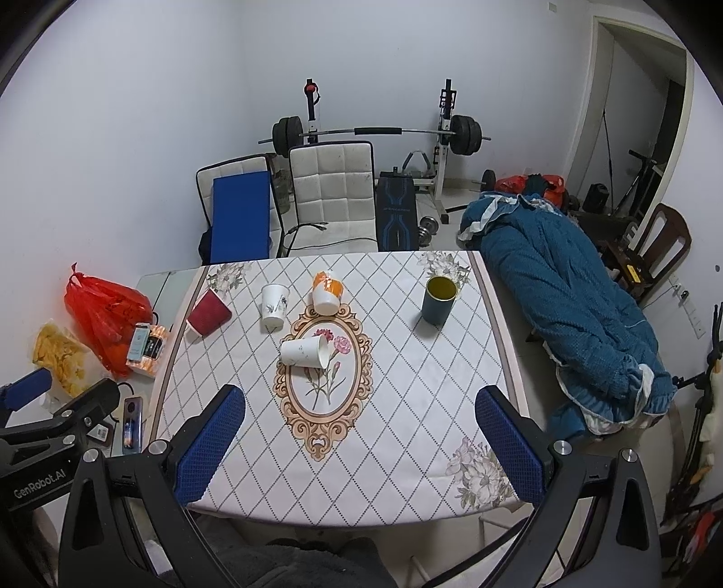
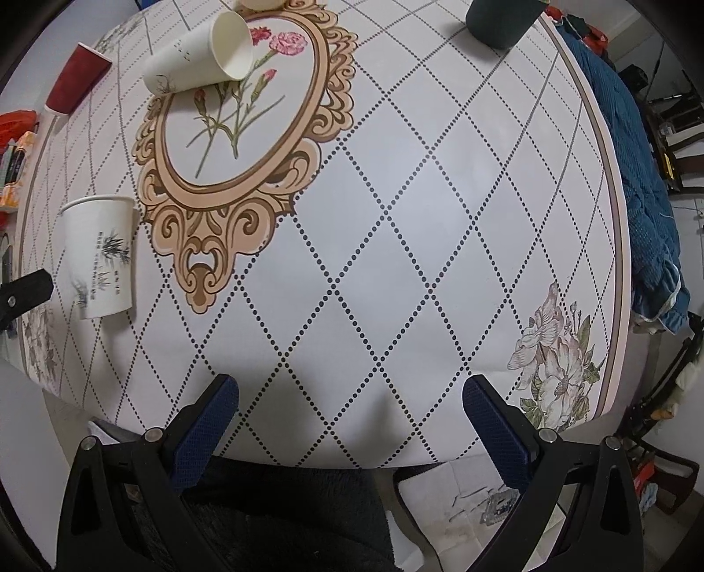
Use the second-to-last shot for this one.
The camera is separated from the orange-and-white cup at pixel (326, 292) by 62.1 cm.
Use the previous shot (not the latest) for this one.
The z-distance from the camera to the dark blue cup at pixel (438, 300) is 55.2 cm.
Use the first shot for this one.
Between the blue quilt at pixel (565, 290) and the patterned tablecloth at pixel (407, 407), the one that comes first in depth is the patterned tablecloth.
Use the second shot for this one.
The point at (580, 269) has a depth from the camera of 18.3 cm.
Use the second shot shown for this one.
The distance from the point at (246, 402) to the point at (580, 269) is 31.0 cm.
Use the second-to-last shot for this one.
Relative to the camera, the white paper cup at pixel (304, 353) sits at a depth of 53.7 cm.
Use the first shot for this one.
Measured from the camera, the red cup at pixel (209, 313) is 60.7 cm away.
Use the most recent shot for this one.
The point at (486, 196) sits 17.8 cm from the camera.
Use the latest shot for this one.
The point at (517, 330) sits 18.3 cm from the camera.
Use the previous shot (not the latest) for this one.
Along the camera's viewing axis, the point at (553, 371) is 122.7 cm out.
